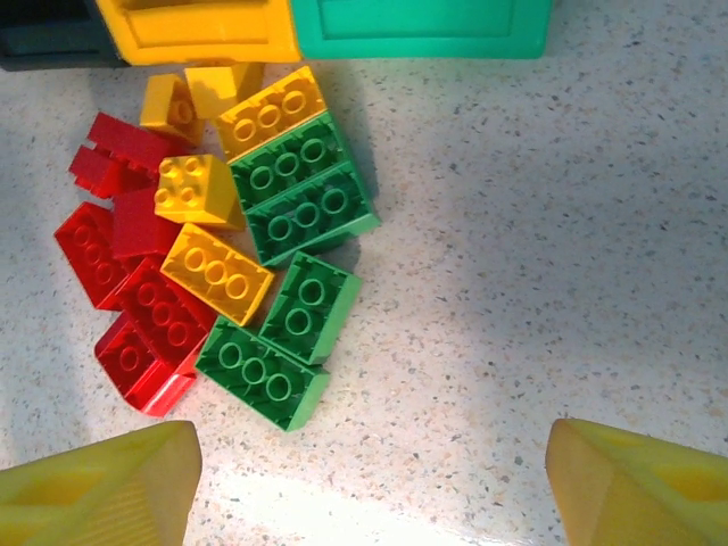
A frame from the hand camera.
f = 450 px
1. check: width of the yellow brick @ (196, 192) < 1.7cm? (Y/N)
N
2. Please work out how wide the larger green brick @ (284, 389) is. Roughly is fine.
3cm
3. If I drew a straight line from the larger green brick @ (284, 389) to the yellow brick @ (196, 192), how long would it be? Roughly is fine.
11cm
